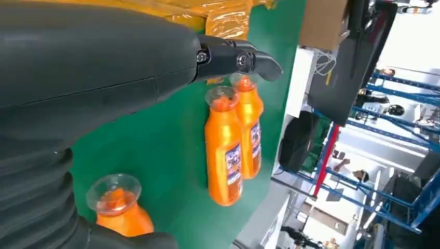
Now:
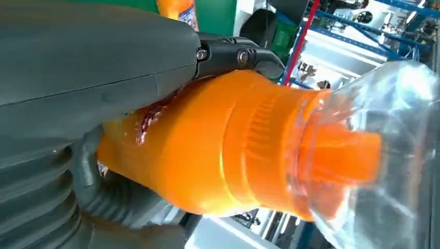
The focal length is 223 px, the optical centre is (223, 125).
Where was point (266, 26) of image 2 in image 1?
[311, 126]
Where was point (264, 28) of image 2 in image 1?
[309, 129]
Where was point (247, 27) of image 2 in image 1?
[291, 127]
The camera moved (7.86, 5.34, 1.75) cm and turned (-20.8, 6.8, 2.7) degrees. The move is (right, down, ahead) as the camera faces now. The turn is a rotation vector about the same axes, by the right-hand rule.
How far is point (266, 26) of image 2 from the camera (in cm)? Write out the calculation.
Same point in image 1: (311, 126)
Lens distortion: small
With the camera's turn undone = (311, 126) rotated by (20.8, -6.8, -2.7) degrees = (284, 39)
Shift in x = 284 - 266 = 18 px
Pixels from centre = 284 - 223 = 61 px
Depth = (focal length * move right - pixels from centre * move ahead) / shift = (223 * 7.86 - 61 * 1.75) / 18 = (1752.78 - 106.75) / 18 = 1646.03 / 18 = 91.4 cm
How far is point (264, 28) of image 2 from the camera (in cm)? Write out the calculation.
Same point in image 1: (309, 129)
Lens distortion: small
With the camera's turn undone = (309, 129) rotated by (20.8, -6.8, -2.7) degrees = (282, 43)
Shift in x = 282 - 264 = 18 px
Pixels from centre = 282 - 223 = 59 px
Depth = (focal length * move right - pixels from centre * move ahead) / shift = (223 * 7.86 - 59 * 1.75) / 18 = (1752.78 - 103.25) / 18 = 1649.53 / 18 = 91.6 cm
